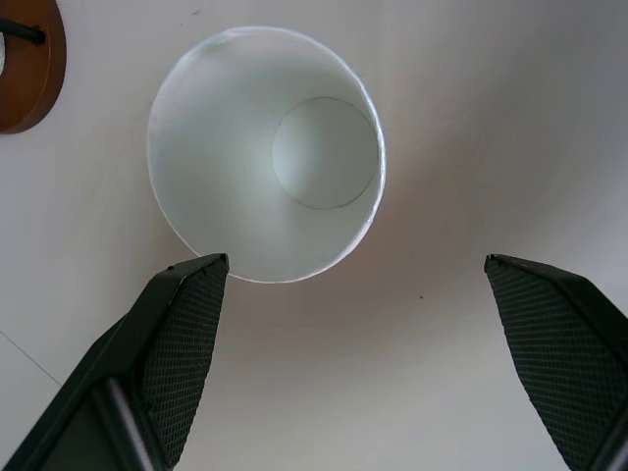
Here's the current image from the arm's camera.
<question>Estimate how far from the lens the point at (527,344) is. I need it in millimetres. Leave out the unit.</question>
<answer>85</answer>
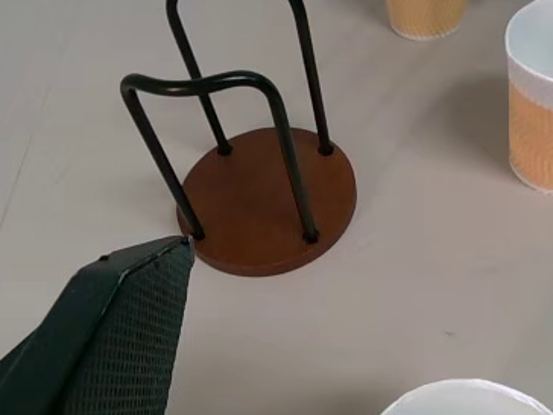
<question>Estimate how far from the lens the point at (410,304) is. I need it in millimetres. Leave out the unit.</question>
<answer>296</answer>
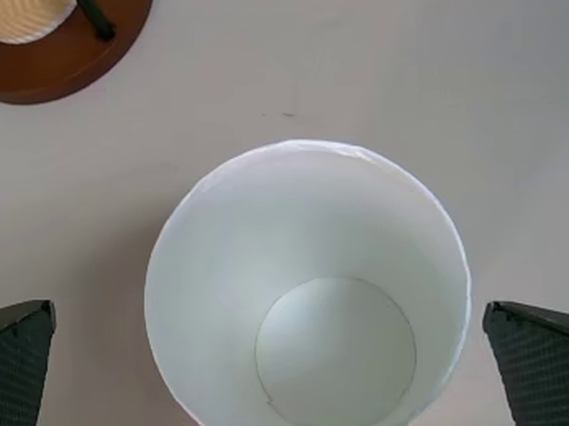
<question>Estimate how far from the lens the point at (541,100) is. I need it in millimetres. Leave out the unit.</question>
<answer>254</answer>
